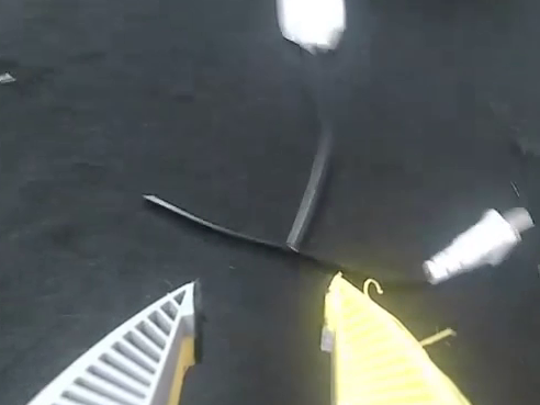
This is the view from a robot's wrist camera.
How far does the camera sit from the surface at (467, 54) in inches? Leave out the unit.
12.8
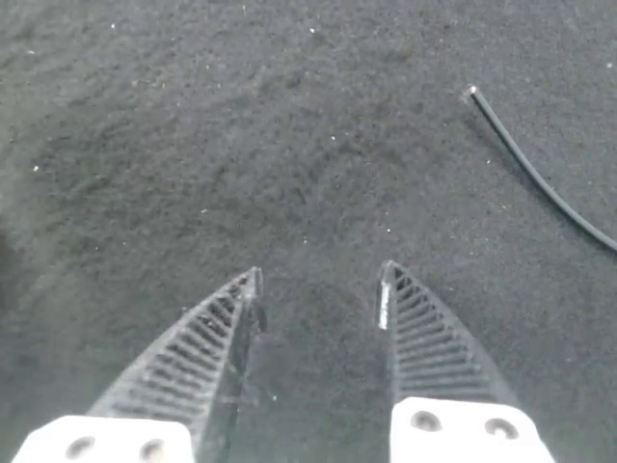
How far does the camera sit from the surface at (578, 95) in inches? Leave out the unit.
6.9
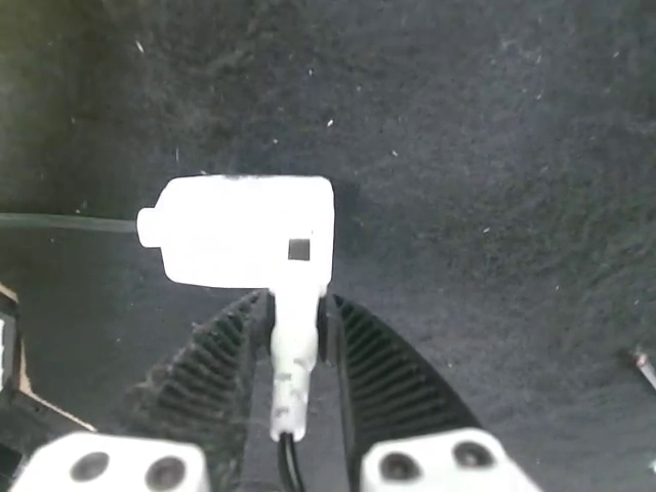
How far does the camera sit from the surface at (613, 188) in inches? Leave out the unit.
4.7
